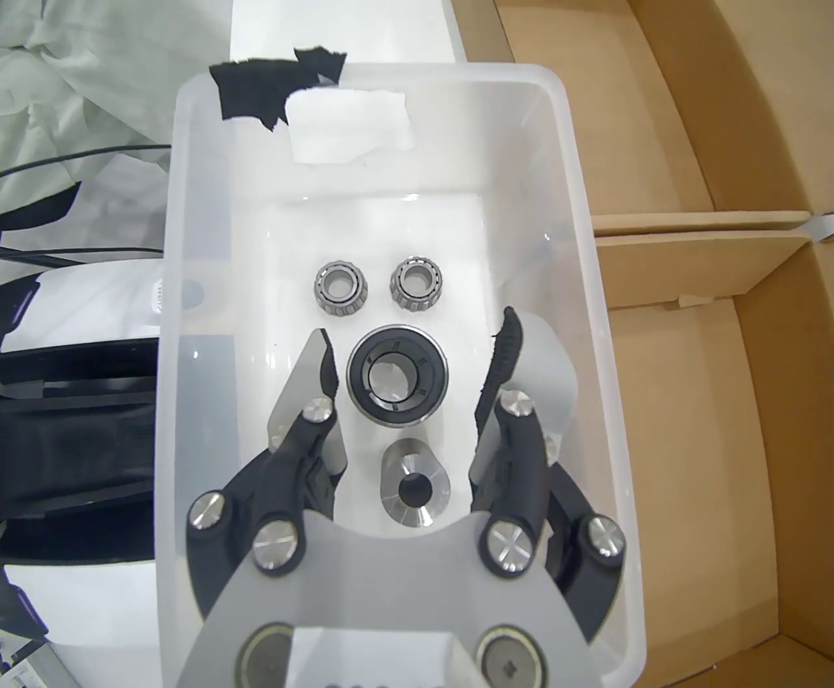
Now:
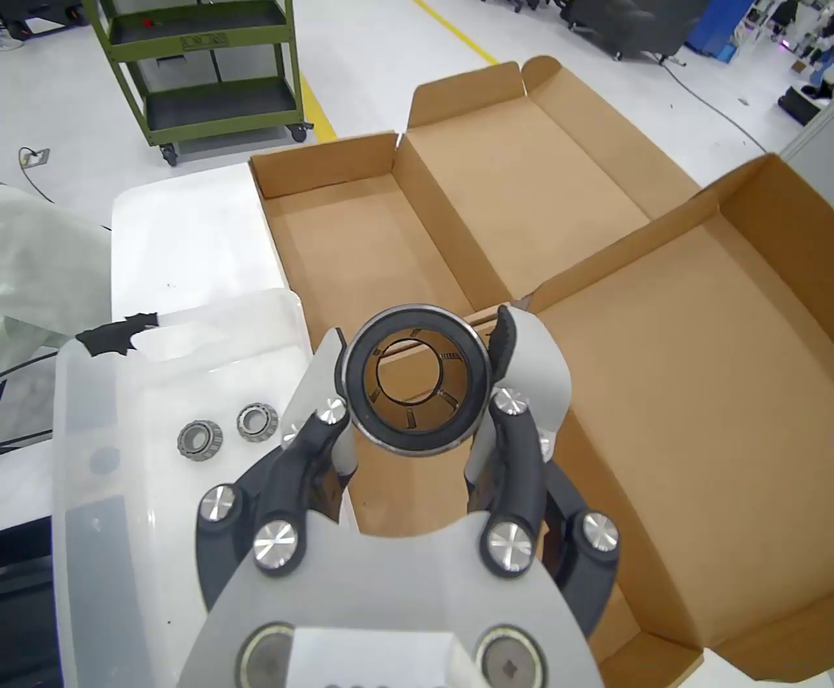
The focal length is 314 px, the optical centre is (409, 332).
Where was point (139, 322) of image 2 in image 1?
[313, 66]
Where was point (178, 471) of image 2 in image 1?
[310, 320]
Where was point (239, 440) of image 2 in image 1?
[389, 303]
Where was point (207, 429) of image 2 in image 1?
[356, 275]
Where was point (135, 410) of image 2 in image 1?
[257, 229]
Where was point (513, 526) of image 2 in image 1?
on the gripper
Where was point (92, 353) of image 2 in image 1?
[225, 113]
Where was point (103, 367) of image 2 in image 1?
[233, 146]
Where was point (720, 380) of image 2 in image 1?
out of view
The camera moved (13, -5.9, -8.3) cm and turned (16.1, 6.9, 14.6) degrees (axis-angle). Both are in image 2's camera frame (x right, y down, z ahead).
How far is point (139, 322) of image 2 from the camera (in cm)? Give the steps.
In image 1: (313, 66)
Lens distortion: too large to triangulate
Depth by eye ≈ 24.8 cm
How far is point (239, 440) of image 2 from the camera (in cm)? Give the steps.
In image 1: (389, 303)
Lens distortion: small
With the camera's turn undone = (389, 303) rotated by (-16.1, -6.9, -14.6) degrees = (355, 403)
Disparity in x = 355 − 239 = 116 px
Pixels from centre = 355 − 409 = -54 px
Depth = (focal length × move right − pixels from centre × move ahead) / disparity = (314 × 13 − (-54) × (-8.3)) / 116 = (4082 − 448.2) / 116 = 3633.8 / 116 = 31.3 cm
